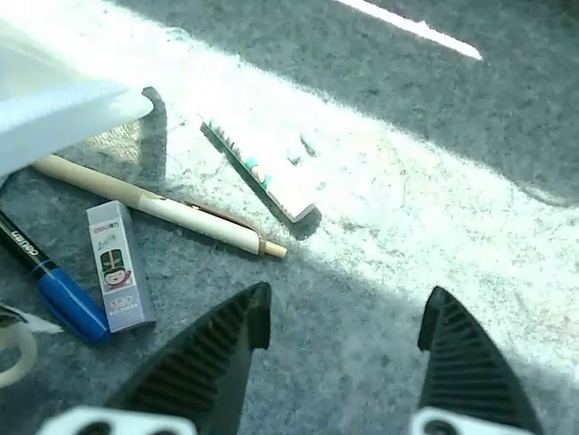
The estimated depth of the eraser seen at 118,268 from the camera is 7.4 inches.
Between the blue marker seen at 54,285 and pixel 217,37, the one that lies farther from the camera is pixel 217,37.
Of the pair pixel 21,350 and pixel 438,14, the one farther out is pixel 438,14.
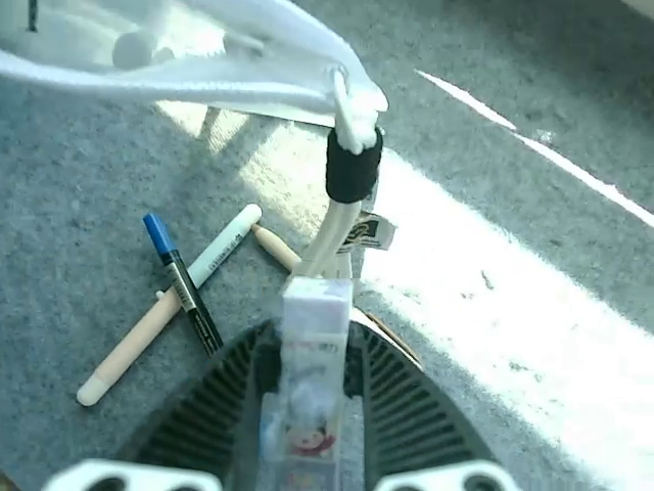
The estimated depth of the small white block seen at 312,349 from the camera is 4.6 inches.
Between pixel 129,453 and the loose pens seen at 185,292, the one that lies farther from the camera is the loose pens seen at 185,292.
Of the pair pixel 161,347 and pixel 313,431, the one farther out is pixel 161,347.
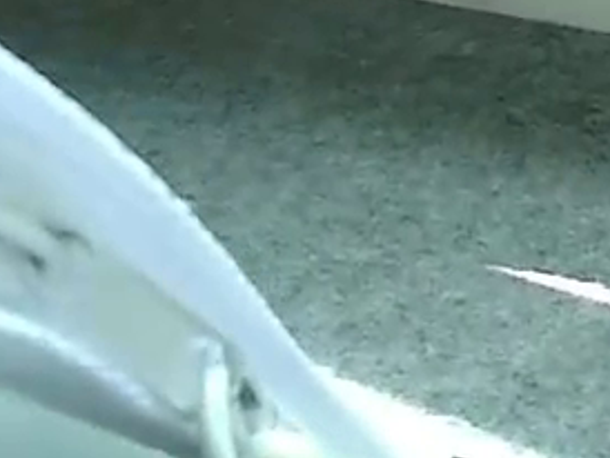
The estimated depth of pixel 526,276 from the camera is 13.3 inches.
Between pixel 279,116 and pixel 437,363, the one that lies farther from the camera is pixel 279,116.
Of the pair pixel 225,178 and pixel 90,90, the one farther out is pixel 90,90.
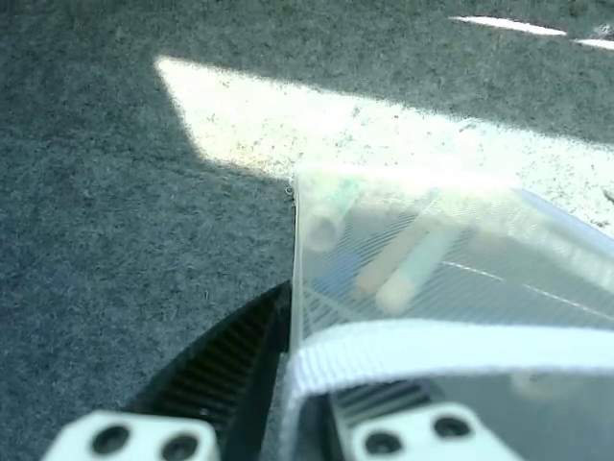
The estimated depth of pixel 534,41 from the camera is 11.3 inches.
Between pixel 248,408 and pixel 123,166, the one that lies farther from the camera is pixel 123,166.
